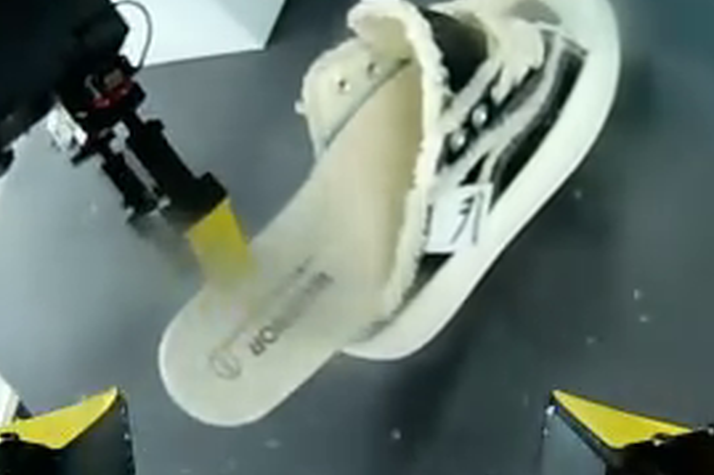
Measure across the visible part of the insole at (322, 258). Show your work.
True span ≈ 6.8 cm
Edge pixels: (276, 218), (380, 309)
Apparent span = √((380 − 276)² + (309 − 218)²) = 138 px
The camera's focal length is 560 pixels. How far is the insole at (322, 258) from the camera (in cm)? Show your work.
Distance = focal length × true span / apparent span = 560 × 6.8 / 138 = 27.6 cm
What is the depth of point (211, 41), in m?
0.490
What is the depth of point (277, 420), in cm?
32.7
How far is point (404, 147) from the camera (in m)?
0.286
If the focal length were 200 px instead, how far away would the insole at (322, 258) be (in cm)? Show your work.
Distance = focal length × true span / apparent span = 200 × 6.8 / 138 = 9.9 cm
